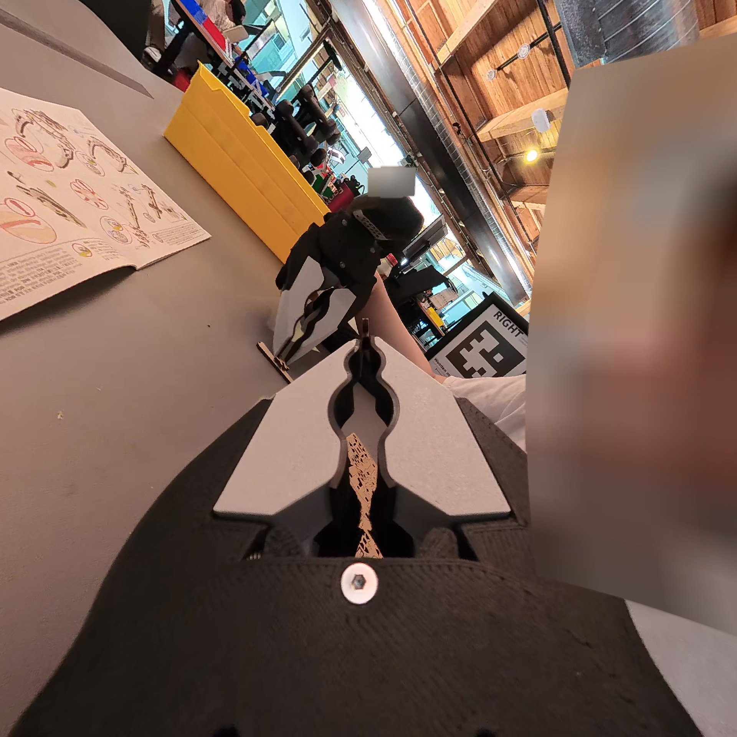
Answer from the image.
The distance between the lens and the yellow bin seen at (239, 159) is 43.9 cm.
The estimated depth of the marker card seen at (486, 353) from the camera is 86.2 cm.
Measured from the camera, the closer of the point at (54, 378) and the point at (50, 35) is the point at (54, 378).
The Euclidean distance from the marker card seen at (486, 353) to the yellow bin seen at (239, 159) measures 71.1 cm.
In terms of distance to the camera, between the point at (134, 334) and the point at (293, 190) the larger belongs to the point at (293, 190).
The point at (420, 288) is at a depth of 222.1 cm.
